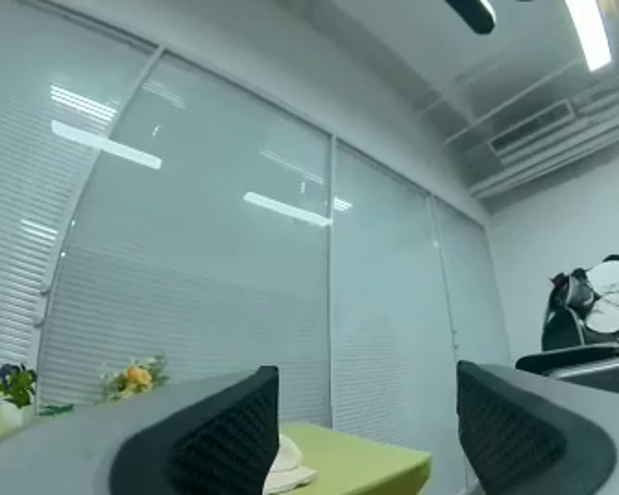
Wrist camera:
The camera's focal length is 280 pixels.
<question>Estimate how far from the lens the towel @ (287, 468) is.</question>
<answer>0.52 m</answer>
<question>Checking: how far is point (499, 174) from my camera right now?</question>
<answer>2.35 m</answer>
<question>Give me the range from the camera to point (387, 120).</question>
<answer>2.16 m</answer>
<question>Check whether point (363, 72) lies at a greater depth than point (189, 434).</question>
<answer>Yep</answer>
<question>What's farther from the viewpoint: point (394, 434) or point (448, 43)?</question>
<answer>Point (448, 43)</answer>
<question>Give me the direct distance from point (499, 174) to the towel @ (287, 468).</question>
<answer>2.95 m</answer>
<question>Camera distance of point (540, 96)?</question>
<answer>2.02 m</answer>
